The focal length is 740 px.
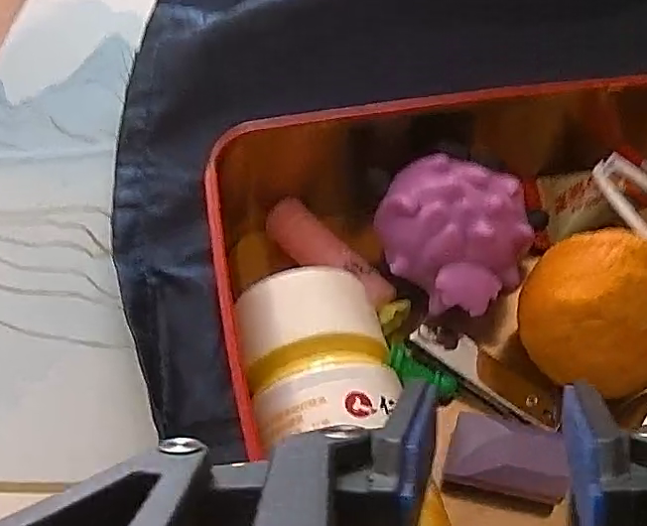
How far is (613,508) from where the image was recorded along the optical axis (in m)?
0.09

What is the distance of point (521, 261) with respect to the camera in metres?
0.24

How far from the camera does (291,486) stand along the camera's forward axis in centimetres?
9.1

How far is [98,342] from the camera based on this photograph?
26.1 centimetres

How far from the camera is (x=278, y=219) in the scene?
0.26 m

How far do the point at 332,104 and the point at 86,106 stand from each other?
0.12 metres

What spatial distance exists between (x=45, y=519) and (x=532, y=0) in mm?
332

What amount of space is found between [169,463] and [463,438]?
14.0 cm

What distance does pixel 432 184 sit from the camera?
0.760ft

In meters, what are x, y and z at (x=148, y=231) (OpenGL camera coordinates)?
(-0.068, 0.011, -0.284)

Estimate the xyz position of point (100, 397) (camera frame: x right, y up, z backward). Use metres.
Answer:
(-0.079, -0.046, -0.249)

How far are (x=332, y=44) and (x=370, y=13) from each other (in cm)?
2.3

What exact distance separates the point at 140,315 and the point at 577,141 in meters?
0.17

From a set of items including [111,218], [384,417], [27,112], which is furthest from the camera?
[27,112]

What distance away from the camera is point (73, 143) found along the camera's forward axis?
318 millimetres

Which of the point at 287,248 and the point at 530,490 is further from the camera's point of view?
the point at 287,248

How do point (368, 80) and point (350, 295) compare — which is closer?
point (350, 295)

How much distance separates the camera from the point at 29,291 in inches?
10.81

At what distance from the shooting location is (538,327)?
8.49 inches

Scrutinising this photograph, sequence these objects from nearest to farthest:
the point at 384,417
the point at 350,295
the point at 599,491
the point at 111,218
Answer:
the point at 599,491, the point at 384,417, the point at 350,295, the point at 111,218

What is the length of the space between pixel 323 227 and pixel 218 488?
0.549 ft

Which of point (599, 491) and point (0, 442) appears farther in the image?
point (0, 442)

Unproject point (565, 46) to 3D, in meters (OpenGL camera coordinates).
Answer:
(0.118, 0.109, -0.347)
